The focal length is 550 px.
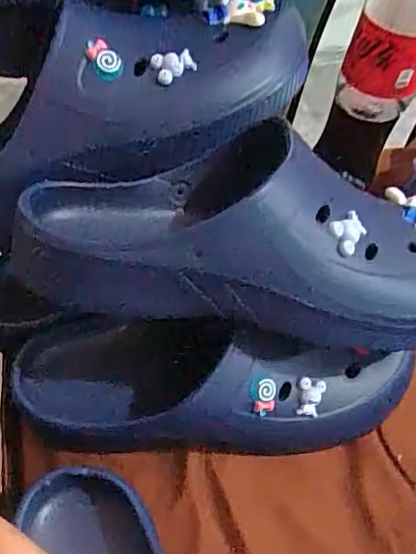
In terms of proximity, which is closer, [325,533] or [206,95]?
[325,533]

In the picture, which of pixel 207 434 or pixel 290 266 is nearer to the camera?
pixel 290 266

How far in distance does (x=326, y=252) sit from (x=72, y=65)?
19.5 centimetres

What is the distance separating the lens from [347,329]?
33.4 centimetres

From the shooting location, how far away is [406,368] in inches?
16.11

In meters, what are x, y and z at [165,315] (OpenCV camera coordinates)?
(-0.026, 0.025, 0.328)

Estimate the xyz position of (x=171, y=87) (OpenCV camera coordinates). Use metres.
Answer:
(-0.026, -0.113, 0.381)

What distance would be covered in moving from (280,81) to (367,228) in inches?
4.84

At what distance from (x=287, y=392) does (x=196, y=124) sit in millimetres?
182

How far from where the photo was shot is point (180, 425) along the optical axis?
0.349m

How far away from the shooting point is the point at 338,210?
330mm

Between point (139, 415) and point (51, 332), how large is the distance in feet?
0.303

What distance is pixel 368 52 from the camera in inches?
19.17

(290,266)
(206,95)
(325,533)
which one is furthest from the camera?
(206,95)

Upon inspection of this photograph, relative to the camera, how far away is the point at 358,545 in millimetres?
349

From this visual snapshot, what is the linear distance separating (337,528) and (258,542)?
0.179ft

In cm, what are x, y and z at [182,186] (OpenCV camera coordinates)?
(-1.9, -5.4, 38.1)

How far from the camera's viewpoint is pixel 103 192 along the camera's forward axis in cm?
36.3

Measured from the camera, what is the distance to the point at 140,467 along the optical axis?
363mm

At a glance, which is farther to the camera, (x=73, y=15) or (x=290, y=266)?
(x=73, y=15)

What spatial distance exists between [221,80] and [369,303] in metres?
0.171

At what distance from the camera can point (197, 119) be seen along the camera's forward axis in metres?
0.385

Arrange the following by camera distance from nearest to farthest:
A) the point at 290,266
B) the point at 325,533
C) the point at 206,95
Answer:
the point at 290,266, the point at 325,533, the point at 206,95
